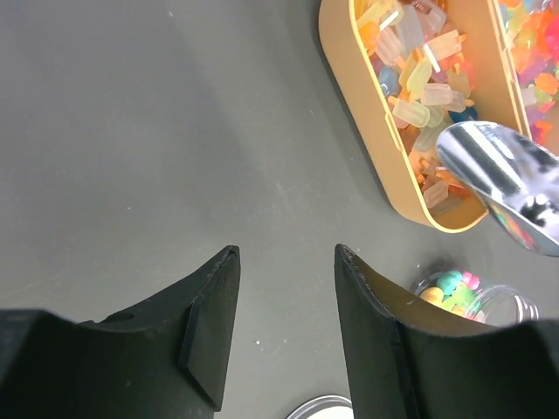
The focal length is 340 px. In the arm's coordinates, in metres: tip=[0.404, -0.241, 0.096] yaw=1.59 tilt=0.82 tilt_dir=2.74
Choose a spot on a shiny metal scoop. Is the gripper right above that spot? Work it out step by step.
Shiny metal scoop: at (513, 174)
Going straight down, the gripper lands at: (240, 224)
Offset right in the image ~ 0.158 m
Offset up in the image ~ 0.031 m
Image right, in the arm's axes = (cos(yaw), sin(yaw)) = (cos(1.59), sin(1.59)) = (-0.019, 1.000)
Image up, in the arm's axes = (-sin(yaw), cos(yaw)) = (-1.000, -0.019)
Move = offset right * image right + offset up * image up = 0.158 * (-0.019, 1.000) + 0.031 * (-1.000, -0.019) = (-0.034, 0.157) m
Goal = tip + move = (0.404, -0.241) + (-0.034, 0.157) = (0.370, -0.084) m
Distance to move = sqrt((-0.034)**2 + 0.157**2) = 0.161 m
Lined up (within 0.02 m)? 0.161 >= 0.02, so no
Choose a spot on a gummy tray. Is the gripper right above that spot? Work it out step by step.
Gummy tray: at (495, 95)
Going straight down, the gripper lands at: (240, 224)
Offset right in the image ~ 0.182 m
Offset up in the image ~ 0.086 m
Image right, in the arm's axes = (cos(yaw), sin(yaw)) = (cos(1.59), sin(1.59)) = (-0.019, 1.000)
Image up, in the arm's axes = (-sin(yaw), cos(yaw)) = (-1.000, -0.019)
Move = offset right * image right + offset up * image up = 0.182 * (-0.019, 1.000) + 0.086 * (-1.000, -0.019) = (-0.089, 0.180) m
Goal = tip + move = (0.404, -0.241) + (-0.089, 0.180) = (0.315, -0.061) m
Distance to move = sqrt((-0.089)**2 + 0.180**2) = 0.201 m
Lined up (within 0.02 m)? 0.201 >= 0.02, so no
